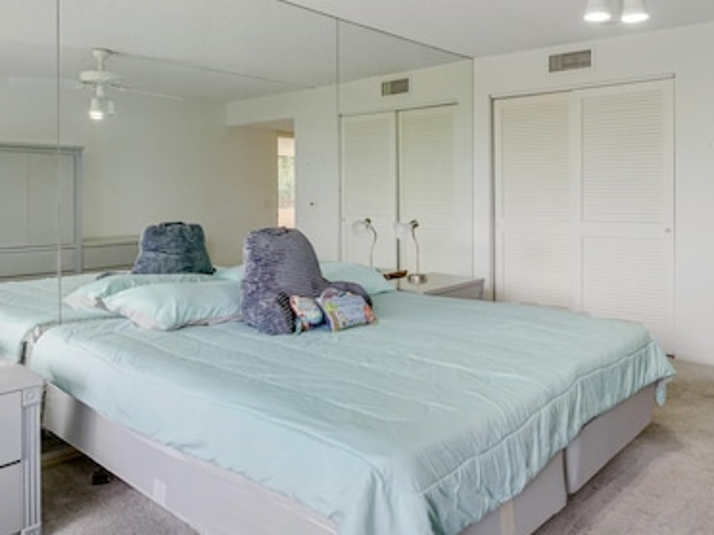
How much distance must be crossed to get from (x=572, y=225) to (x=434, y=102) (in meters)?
1.50

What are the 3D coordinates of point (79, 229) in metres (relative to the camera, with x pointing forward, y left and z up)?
(3.14, 1.34, 0.19)

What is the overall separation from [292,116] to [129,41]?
3.51ft

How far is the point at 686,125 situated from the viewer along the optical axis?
438 cm

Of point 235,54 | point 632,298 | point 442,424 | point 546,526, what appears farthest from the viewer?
point 632,298

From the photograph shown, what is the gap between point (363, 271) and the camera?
13.6ft

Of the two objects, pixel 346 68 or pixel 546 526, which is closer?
pixel 546 526

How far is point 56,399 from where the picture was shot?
2.87 metres

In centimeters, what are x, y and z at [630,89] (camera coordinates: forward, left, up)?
(462, -207, 135)

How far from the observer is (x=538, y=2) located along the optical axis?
380 centimetres

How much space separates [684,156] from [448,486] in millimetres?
3712

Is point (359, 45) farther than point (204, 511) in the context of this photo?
Yes

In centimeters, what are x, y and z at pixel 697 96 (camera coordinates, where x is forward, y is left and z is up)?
(431, -242, 121)

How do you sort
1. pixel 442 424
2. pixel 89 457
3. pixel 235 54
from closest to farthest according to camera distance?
1. pixel 442 424
2. pixel 89 457
3. pixel 235 54

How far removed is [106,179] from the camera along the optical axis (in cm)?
317

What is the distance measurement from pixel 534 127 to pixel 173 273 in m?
3.26

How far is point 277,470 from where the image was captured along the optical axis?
71.4 inches

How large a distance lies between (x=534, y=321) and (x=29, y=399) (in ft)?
7.18

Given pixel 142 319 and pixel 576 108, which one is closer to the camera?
pixel 142 319

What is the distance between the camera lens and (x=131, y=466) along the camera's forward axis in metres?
2.47

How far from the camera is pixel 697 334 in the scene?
4.50 m

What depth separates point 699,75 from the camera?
14.1 ft

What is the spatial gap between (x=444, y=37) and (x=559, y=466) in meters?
3.39
